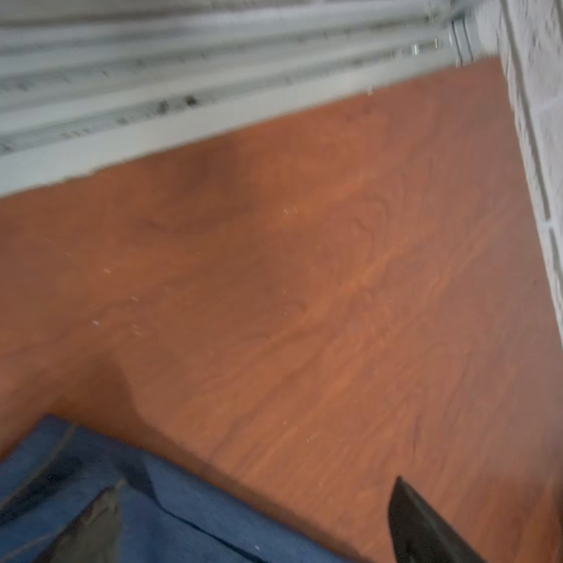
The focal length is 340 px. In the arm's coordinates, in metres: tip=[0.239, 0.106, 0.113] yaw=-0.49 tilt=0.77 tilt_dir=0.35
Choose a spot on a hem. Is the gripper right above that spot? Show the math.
Hem: pixel (225, 509)
Where the gripper would land: (149, 421)
Offset right in the image ≈ 0.045 m
Offset up in the image ≈ -0.052 m
Image right, in the arm's axes = (cos(yaw), sin(yaw)) = (cos(-0.49), sin(-0.49)) = (0.882, -0.471)
Image up, in the arm's axes = (-sin(yaw), cos(yaw)) = (0.471, 0.882)
Move = offset right · image right + offset up · image up = 0.045 · (0.882, -0.471) + (-0.052) · (0.471, 0.882) = (0.015, -0.067) m
New position = tip + move = (0.239, 0.106) + (0.015, -0.067) = (0.254, 0.039) m
Length of the move = √(0.015² + (-0.067)²) = 0.069 m
Lined up (within 0.02 m)? 0.069 ≥ 0.02, so no
